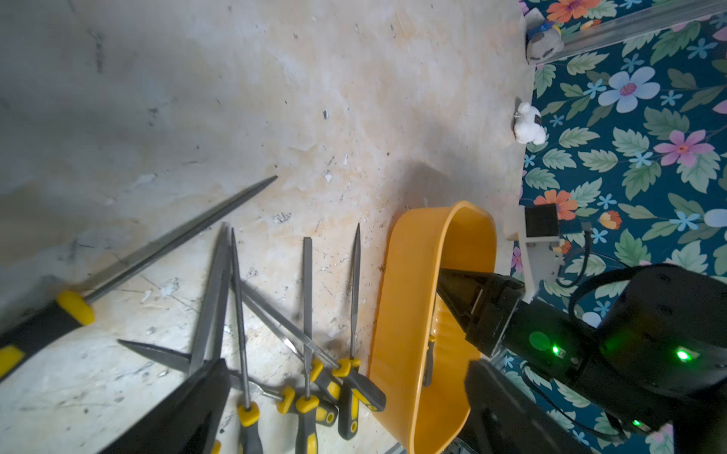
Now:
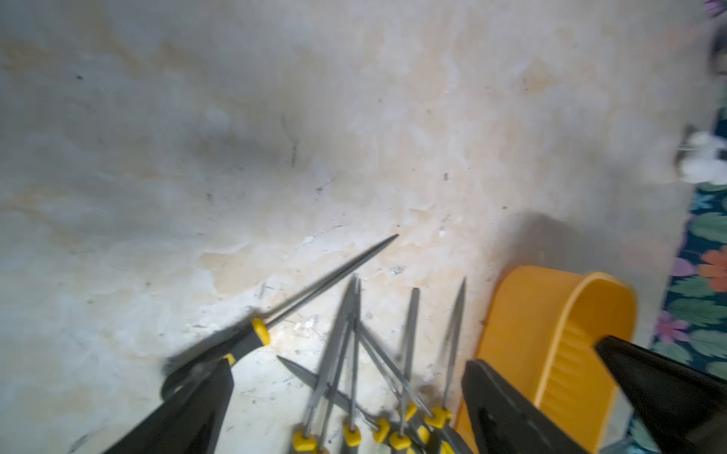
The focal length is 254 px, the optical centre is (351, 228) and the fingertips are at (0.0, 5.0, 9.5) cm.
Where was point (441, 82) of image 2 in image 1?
[305, 5]
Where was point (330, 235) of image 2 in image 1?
[180, 173]
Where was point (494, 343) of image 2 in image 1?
[391, 285]
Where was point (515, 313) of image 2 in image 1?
[405, 251]
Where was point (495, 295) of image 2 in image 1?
[389, 240]
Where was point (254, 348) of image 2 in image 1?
[64, 332]
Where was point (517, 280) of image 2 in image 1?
[405, 222]
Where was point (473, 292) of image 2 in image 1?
[367, 238]
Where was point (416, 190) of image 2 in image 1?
[292, 126]
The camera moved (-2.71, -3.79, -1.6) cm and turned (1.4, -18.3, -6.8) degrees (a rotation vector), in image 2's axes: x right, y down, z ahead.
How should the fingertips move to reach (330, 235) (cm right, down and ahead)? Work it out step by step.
Same point in image 1: (180, 173)
Lens distortion: small
Without the rotation = (180, 173) rotated by (-1.4, 18.3, 6.8) degrees = (286, 174)
Parallax in y = 174 − 235 = -61 px
Pixels from centre = 174 − 228 = -54 px
Depth = (focal length × move down − pixels from centre × move ahead) / parallax = (254 × (-3.79) − (-54) × (-1.6)) / (-61) = (-962.66 − 86.4) / (-61) = -1049.06 / (-61) = 17.2 cm
Right of the camera = (x − centre x) × depth / focal length = (330 − 351) × 17.2 / 254 = -1.4 cm
Down from the camera = (y − centre y) × depth / focal length = (235 − 228) × 17.2 / 254 = 0.5 cm
Offset = (right, down, depth) − fingertips = (-1.4, 0.5, 17.2) − (0.0, 5.0, 9.5) = (-1.4, -4.5, 7.7) cm
Between the fingers? no
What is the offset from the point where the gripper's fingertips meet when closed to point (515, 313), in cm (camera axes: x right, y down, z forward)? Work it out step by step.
Same point in image 1: (405, 251)
Lens distortion: small, but non-square pixels can throw off triangulation
Depth ≈ 23.8 cm
Right of the camera ≈ 15.4 cm
Down from the camera ≈ 7.4 cm
Offset = (right, down, depth) − fingertips = (15.4, 7.4, 23.8) − (0.0, 5.0, 9.5) = (15.4, 2.4, 14.3) cm
Between the fingers? no
